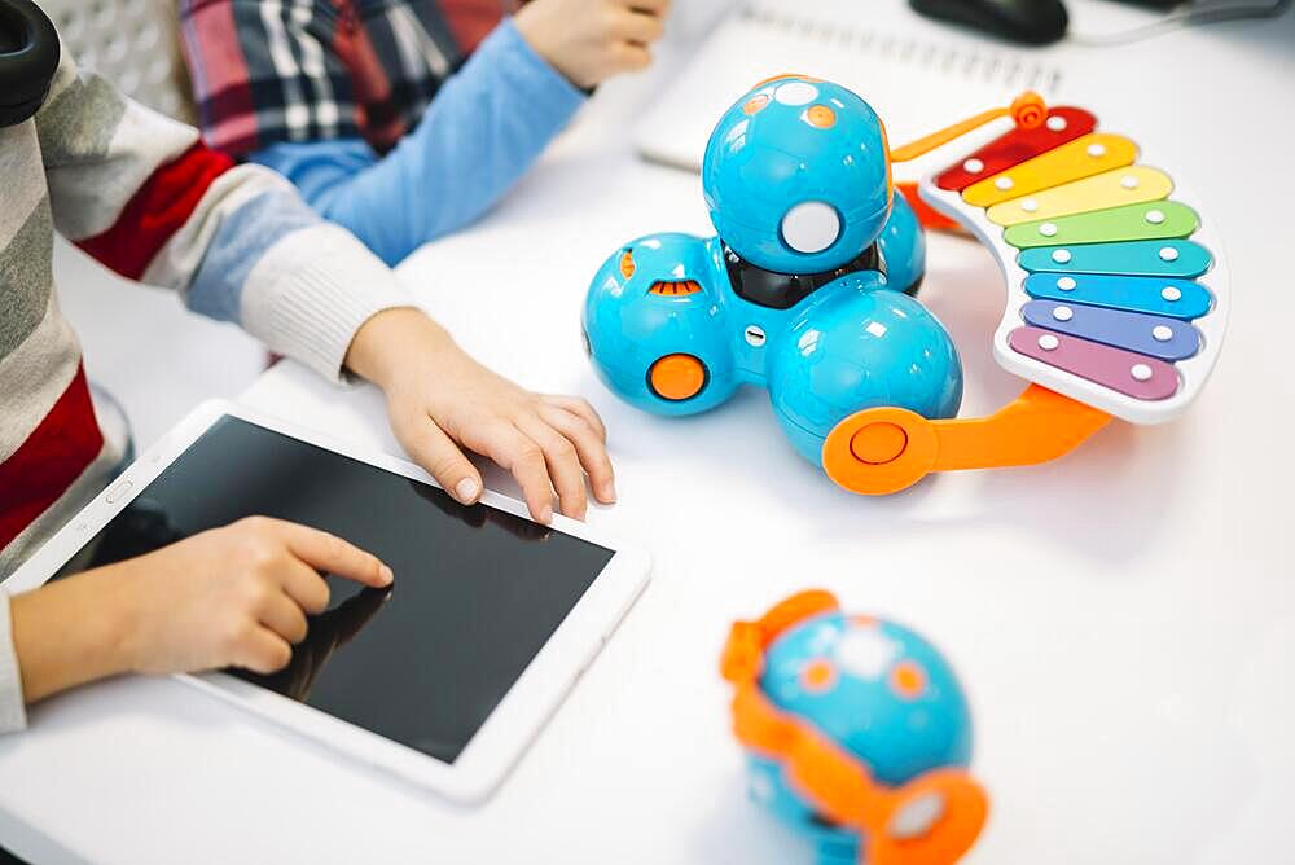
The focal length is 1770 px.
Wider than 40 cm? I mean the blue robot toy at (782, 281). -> no
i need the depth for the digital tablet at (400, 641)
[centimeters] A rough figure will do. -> approximately 76 cm
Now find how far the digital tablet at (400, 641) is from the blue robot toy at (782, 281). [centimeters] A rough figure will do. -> approximately 24 cm
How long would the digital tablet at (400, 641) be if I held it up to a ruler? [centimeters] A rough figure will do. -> approximately 22 cm
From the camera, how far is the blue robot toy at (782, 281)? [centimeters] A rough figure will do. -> approximately 82 cm
